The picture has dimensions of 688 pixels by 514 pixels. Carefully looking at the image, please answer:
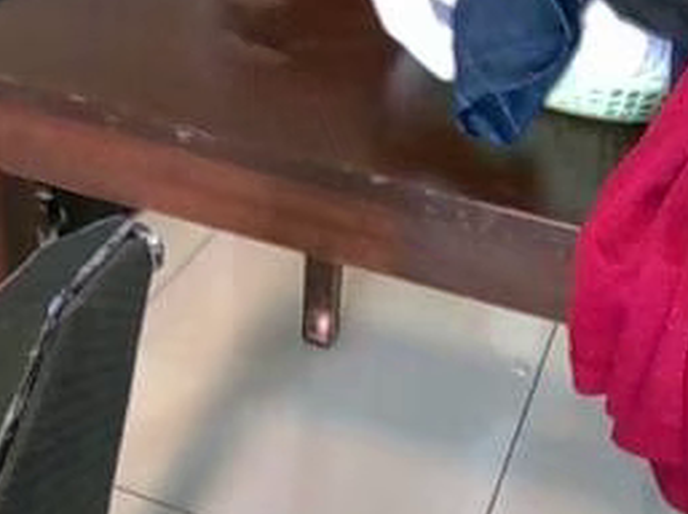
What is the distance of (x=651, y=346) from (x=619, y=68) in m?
0.159

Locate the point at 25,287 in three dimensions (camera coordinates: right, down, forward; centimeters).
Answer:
(-2.7, 0.2, 9.5)

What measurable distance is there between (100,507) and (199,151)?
1.779ft

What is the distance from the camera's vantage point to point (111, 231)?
10.5 cm

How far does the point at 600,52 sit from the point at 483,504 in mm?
845

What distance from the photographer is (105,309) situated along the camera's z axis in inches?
3.80

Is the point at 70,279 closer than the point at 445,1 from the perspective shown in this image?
Yes

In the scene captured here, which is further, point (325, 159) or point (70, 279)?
point (325, 159)

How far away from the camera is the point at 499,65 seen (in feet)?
1.782

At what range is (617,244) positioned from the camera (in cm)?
50.9

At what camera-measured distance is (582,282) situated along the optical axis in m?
0.518

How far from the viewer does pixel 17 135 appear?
0.699 metres

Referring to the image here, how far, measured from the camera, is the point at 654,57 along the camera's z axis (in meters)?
0.562

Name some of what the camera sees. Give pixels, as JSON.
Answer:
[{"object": "desk", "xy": [215, 46]}]

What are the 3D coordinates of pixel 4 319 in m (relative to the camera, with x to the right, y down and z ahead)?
(-0.027, 0.005, 0.090)

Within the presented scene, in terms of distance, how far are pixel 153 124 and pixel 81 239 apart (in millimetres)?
543

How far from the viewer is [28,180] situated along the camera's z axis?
755 millimetres
